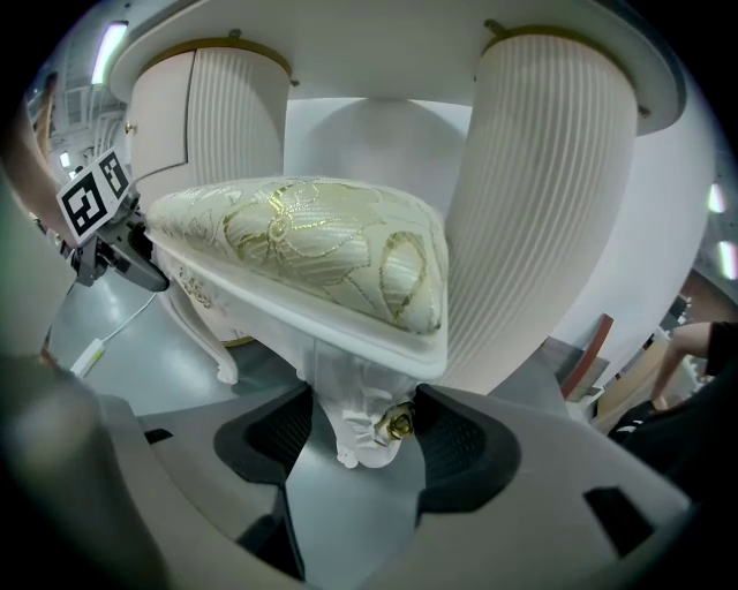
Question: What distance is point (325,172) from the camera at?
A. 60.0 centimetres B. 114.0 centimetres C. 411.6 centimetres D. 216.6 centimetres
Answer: A. 60.0 centimetres

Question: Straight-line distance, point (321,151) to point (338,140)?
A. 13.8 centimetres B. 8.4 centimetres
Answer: B. 8.4 centimetres

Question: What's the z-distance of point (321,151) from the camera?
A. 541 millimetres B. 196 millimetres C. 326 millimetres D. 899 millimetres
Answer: A. 541 millimetres

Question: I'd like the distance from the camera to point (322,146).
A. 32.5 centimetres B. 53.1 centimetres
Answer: B. 53.1 centimetres

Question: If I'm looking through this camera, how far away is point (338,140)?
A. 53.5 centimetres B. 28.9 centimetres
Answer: A. 53.5 centimetres

